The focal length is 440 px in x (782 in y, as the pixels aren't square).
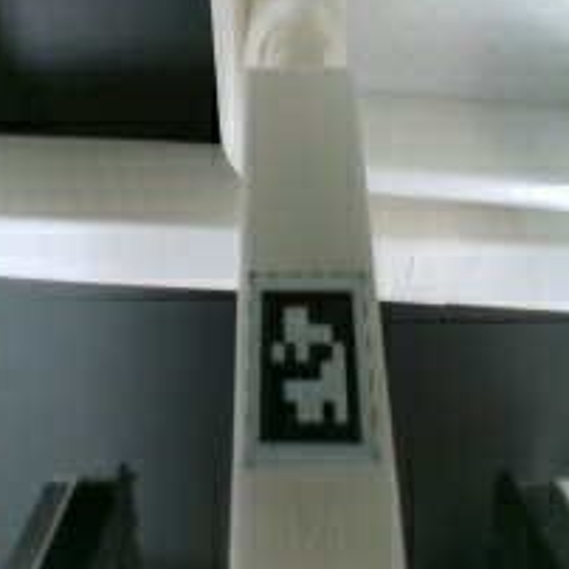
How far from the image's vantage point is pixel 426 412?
271mm

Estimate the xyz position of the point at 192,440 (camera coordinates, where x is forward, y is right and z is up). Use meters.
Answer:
(0.303, -0.062, -0.060)

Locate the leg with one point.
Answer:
(311, 302)

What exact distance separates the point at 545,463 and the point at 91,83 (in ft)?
0.946

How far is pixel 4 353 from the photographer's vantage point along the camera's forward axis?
27.5 cm

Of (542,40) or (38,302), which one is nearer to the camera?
(542,40)

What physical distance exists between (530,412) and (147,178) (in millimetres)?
227

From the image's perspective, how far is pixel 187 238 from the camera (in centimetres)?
17.8

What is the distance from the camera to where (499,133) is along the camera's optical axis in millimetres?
172

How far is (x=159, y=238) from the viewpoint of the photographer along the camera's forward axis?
0.586 ft

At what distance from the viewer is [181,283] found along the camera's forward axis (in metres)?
0.187

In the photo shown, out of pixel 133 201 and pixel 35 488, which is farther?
pixel 35 488

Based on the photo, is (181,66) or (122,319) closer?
(181,66)

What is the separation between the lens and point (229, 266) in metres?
0.182

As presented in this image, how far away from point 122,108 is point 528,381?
228mm

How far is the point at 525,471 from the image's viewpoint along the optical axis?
29.1cm

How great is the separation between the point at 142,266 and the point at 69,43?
58 mm

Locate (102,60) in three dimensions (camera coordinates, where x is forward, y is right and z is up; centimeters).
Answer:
(18.2, -7.4, 5.1)
